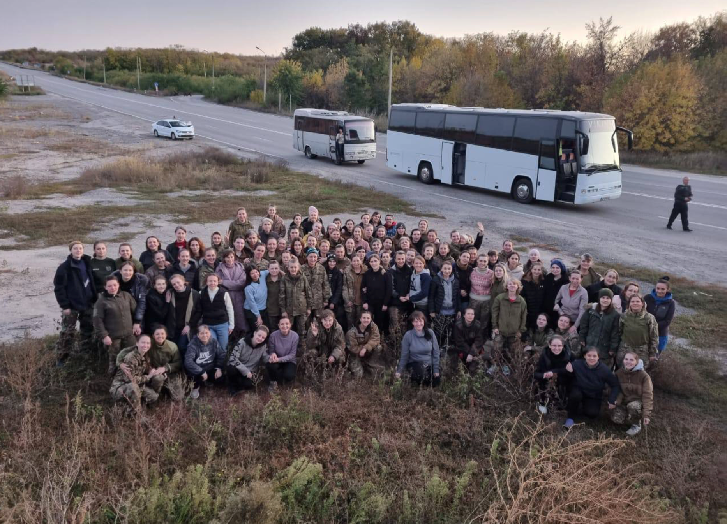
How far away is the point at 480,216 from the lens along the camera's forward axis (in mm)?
18422

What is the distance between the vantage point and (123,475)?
5754 millimetres

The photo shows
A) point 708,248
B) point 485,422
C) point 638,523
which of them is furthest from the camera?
point 708,248

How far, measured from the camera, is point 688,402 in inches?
296

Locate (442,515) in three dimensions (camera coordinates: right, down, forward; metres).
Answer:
(0.77, 2.46, 5.47)

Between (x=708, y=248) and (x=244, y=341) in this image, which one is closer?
(x=244, y=341)

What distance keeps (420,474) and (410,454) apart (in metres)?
0.43

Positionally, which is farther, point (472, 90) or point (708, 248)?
point (472, 90)

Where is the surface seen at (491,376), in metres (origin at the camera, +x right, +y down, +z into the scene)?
(1.80, 1.60, 7.91)

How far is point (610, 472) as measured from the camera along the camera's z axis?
5594 millimetres

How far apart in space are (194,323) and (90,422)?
1.78 m

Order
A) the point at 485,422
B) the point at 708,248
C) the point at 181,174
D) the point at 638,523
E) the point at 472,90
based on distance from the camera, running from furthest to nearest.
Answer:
the point at 472,90, the point at 181,174, the point at 708,248, the point at 485,422, the point at 638,523

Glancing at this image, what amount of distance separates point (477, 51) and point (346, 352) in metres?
41.4

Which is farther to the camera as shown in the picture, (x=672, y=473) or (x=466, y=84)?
(x=466, y=84)

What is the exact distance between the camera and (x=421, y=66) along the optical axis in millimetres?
49031

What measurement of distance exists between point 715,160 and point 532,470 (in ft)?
92.6

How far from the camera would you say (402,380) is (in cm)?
770

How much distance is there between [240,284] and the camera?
8.30 meters

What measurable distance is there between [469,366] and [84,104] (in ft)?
197

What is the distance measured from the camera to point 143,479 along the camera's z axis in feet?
18.5

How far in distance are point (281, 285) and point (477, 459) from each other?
3670mm

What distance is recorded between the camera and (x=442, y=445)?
664 cm

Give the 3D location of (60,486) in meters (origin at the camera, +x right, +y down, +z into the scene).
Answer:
(-2.84, 2.10, 5.29)
